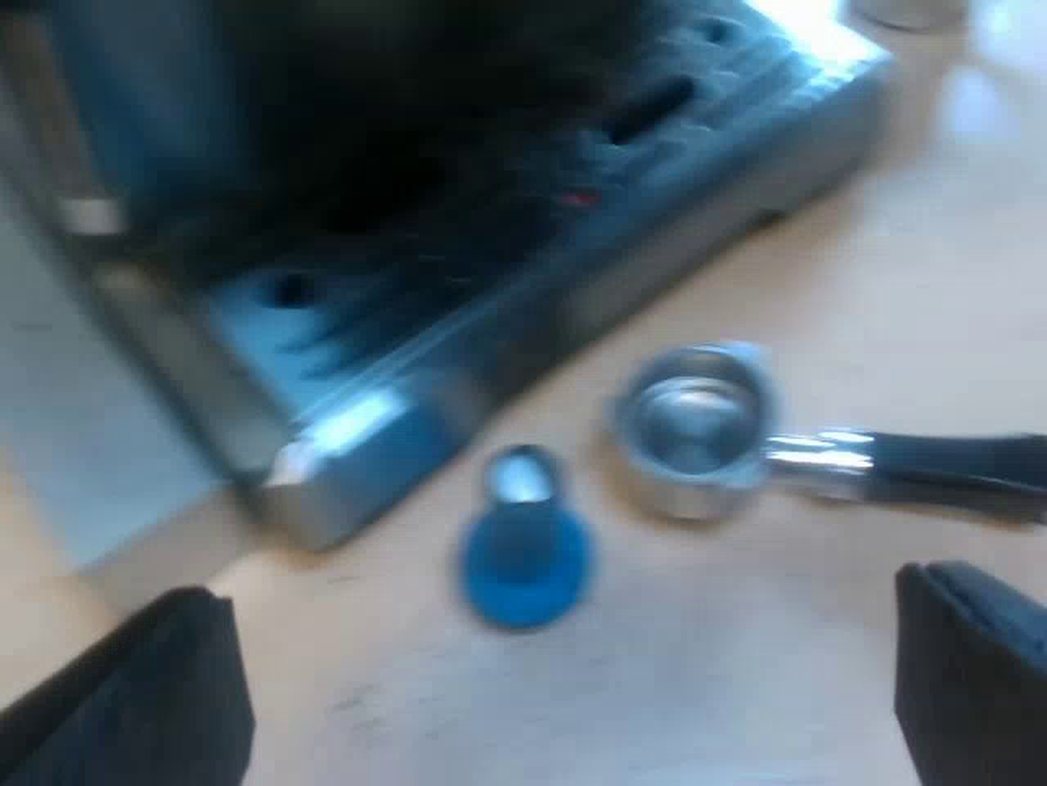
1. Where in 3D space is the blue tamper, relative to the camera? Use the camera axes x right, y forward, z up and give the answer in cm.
(-0.4, 31.5, -4.0)
